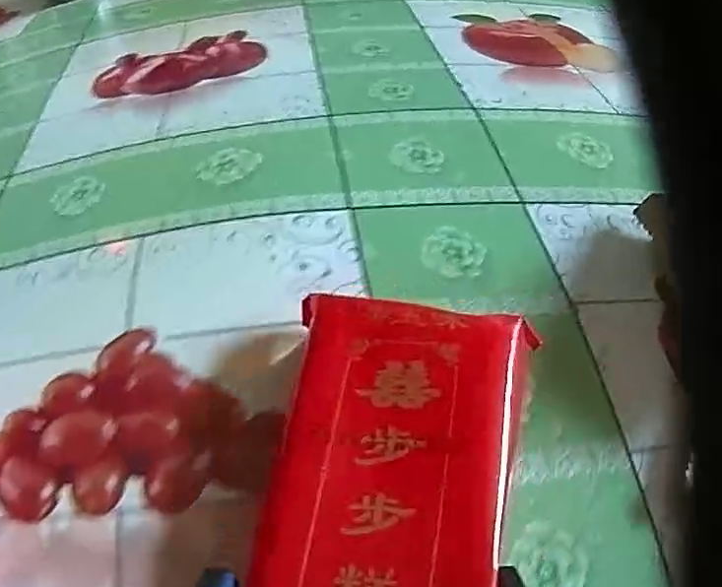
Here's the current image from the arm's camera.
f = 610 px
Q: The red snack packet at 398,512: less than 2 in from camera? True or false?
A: false
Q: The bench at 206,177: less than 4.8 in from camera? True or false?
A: false
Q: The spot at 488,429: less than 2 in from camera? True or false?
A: false
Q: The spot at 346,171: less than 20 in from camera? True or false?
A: true
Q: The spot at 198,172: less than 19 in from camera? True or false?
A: true
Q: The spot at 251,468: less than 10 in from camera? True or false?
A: true
